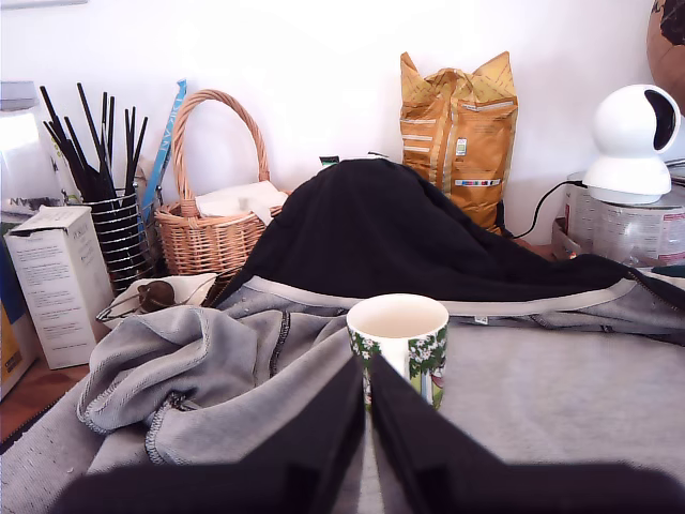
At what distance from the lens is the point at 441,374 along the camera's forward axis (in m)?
0.380

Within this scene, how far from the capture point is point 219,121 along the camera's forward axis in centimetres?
73.3

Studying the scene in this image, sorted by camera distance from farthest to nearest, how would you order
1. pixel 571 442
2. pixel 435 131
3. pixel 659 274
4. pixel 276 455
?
pixel 435 131, pixel 659 274, pixel 571 442, pixel 276 455

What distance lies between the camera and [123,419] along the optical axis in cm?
35.8

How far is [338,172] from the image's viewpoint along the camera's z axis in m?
0.532

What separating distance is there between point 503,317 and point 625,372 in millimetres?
129

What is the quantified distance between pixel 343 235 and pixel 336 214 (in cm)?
2.3

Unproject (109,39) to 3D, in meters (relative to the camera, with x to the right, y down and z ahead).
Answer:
(-0.339, -0.310, 0.698)

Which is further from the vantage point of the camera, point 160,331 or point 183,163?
point 183,163

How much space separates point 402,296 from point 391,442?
344mm

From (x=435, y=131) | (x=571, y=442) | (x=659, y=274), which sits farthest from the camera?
(x=435, y=131)

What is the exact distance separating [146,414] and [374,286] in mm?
254

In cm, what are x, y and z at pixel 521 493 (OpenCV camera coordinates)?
(1.9, 2.6, 5.3)

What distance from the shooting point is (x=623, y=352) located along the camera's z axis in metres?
0.416

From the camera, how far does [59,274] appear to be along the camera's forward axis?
1.571 ft

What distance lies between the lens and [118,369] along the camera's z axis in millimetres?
393

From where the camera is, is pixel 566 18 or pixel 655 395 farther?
pixel 566 18

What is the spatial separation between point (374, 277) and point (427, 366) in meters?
0.170

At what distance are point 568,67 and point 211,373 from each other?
606 mm

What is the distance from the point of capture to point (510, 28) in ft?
2.156

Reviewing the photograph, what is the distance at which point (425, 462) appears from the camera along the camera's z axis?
7.7 centimetres

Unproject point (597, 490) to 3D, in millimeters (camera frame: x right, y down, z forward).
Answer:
(27, 26, 53)
